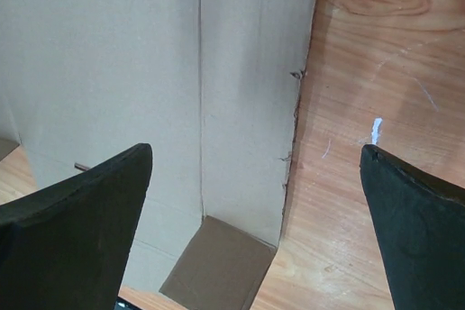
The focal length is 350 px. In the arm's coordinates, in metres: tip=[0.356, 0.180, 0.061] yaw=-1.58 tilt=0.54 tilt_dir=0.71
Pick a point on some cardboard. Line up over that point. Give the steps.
Cardboard: at (215, 279)
Spot straight below the gripper: (278, 106)
Offset right in the picture ≈ -0.026 m
Offset up in the picture ≈ -0.110 m
Picture right, in the arm's axes = (cos(yaw), sin(yaw)) = (cos(-1.58), sin(-1.58)) = (-0.009, -1.000)
Picture up, in the arm's axes = (-sin(yaw), cos(yaw)) = (1.000, -0.009)
Move = offset right × picture right + offset up × picture up = -0.026 × (-0.009, -1.000) + (-0.110) × (1.000, -0.009) = (-0.110, 0.027) m
Goal = tip + move = (0.356, 0.180) + (-0.110, 0.027) = (0.246, 0.207) m
Distance to move = √((-0.110)² + 0.027²) = 0.113 m
Lined up before moving (within 0.02 m)? 0.113 ≥ 0.02, so no
